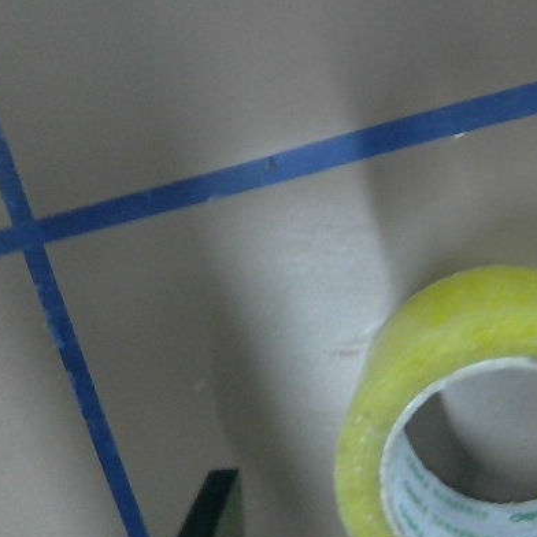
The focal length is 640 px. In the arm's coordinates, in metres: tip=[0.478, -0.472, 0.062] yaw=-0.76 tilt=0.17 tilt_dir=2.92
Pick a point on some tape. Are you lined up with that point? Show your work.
Tape: at (486, 321)
Spot straight below the gripper: (408, 447)
Error right in the picture ≈ 0.021 m
Error up in the picture ≈ 0.038 m
Picture right, in the arm's axes = (cos(yaw), sin(yaw)) = (cos(-0.76), sin(-0.76)) = (0.725, -0.689)
Picture up, in the arm's axes = (-sin(yaw), cos(yaw)) = (0.689, 0.725)
Move = error right × picture right + error up × picture up = 0.021 × (0.725, -0.689) + 0.038 × (0.689, 0.725) = (0.041, 0.013) m
Goal = tip + move = (0.478, -0.472) + (0.041, 0.013) = (0.519, -0.459) m
Distance to move = √(0.041² + 0.013²) = 0.043 m
Lined up (within 0.02 m)? 0.043 ≥ 0.02, so no
